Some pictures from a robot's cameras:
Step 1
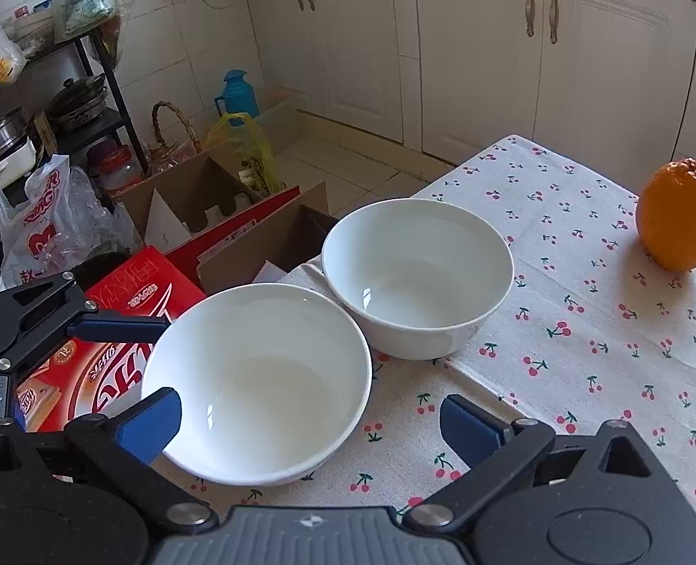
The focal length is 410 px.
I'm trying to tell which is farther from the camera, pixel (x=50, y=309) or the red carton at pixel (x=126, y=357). The red carton at pixel (x=126, y=357) is further.
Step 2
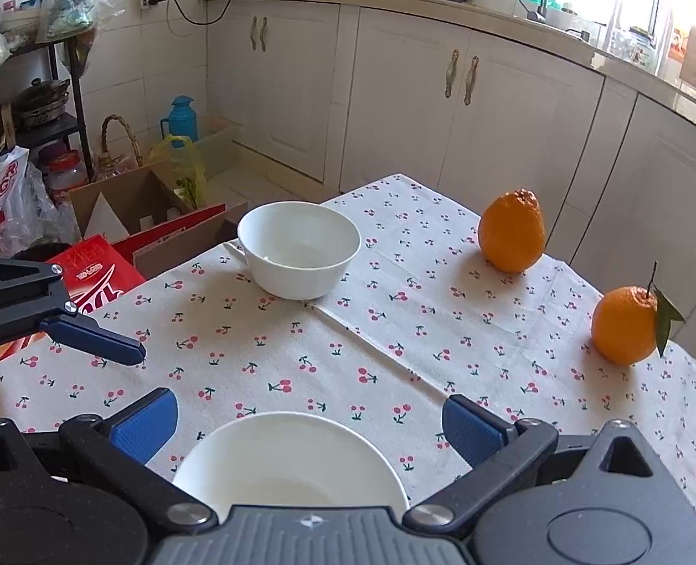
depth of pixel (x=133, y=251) 0.770 metres, roughly.
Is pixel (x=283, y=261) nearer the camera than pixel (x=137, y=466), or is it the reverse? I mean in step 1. pixel (x=137, y=466)
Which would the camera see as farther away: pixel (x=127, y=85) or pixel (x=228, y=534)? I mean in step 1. The more distant is pixel (x=127, y=85).
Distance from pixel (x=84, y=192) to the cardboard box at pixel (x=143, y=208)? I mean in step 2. My estimate is 0.182 metres.
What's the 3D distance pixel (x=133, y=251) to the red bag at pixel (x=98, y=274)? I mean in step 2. 0.220 metres
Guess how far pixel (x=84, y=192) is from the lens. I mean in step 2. Close to 0.906 metres.
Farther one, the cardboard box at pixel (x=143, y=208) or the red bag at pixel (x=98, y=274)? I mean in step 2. The cardboard box, it's more distant.
